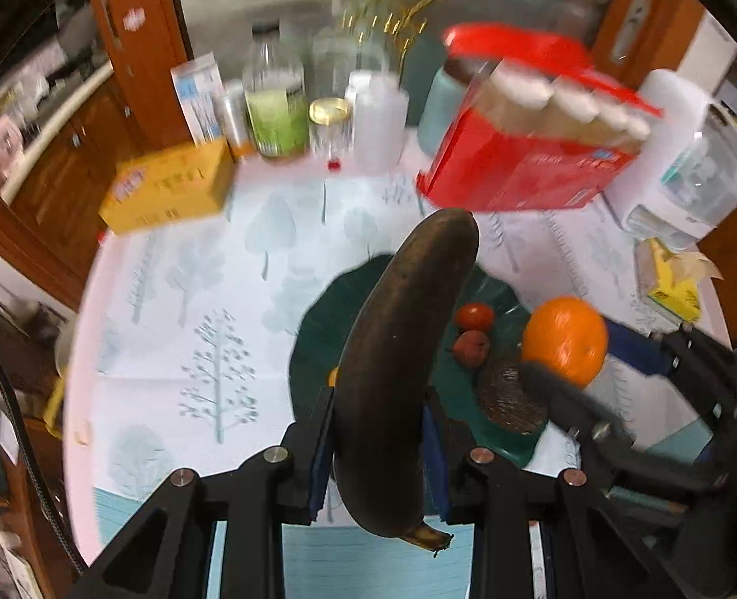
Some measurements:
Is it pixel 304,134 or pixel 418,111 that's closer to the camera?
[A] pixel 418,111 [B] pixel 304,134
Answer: [B]
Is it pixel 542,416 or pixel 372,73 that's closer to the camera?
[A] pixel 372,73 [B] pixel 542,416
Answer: [B]
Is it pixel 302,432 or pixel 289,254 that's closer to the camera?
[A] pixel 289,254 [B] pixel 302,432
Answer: [B]
